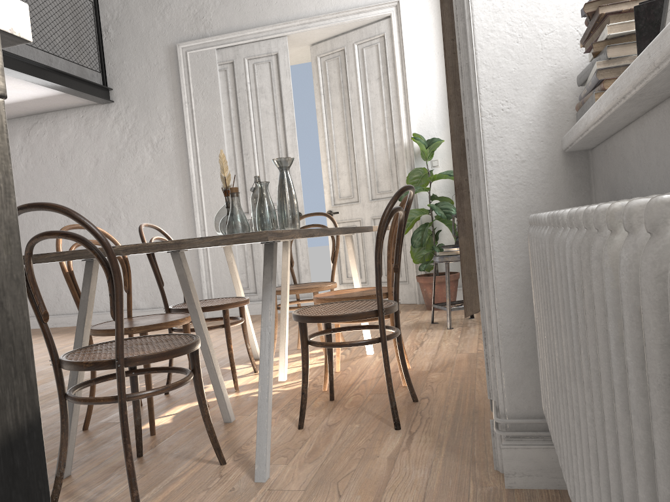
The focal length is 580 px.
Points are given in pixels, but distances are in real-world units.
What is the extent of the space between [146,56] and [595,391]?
257 inches

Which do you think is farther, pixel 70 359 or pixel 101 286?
pixel 101 286

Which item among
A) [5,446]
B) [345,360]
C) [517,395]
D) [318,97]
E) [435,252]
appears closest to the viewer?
[5,446]

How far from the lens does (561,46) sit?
1531 millimetres

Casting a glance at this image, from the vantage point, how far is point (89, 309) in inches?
86.9

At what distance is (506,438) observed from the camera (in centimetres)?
162

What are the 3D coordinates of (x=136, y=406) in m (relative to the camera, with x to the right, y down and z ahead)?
(-0.72, 0.55, 2.10)

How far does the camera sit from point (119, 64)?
6.36m

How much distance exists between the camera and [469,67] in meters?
1.67

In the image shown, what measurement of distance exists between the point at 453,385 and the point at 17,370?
2.47 meters

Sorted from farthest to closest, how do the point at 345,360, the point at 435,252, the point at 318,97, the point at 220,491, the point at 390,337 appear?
the point at 318,97 → the point at 435,252 → the point at 345,360 → the point at 390,337 → the point at 220,491

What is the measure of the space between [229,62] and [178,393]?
4089 mm

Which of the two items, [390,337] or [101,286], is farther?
[101,286]

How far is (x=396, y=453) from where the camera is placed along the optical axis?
6.39ft

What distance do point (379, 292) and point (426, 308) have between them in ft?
10.3

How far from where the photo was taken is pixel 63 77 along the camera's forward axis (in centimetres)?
571

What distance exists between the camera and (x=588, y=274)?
63 centimetres

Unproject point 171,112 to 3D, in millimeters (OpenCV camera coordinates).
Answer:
(-1755, -1541, 6237)

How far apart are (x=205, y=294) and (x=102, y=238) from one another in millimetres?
4728

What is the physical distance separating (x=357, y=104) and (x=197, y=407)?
401cm

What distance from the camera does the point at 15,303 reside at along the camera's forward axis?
41 cm

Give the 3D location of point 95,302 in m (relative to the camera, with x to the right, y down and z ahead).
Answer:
(-2.73, 0.54, 6.62)

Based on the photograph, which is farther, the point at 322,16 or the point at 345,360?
the point at 322,16
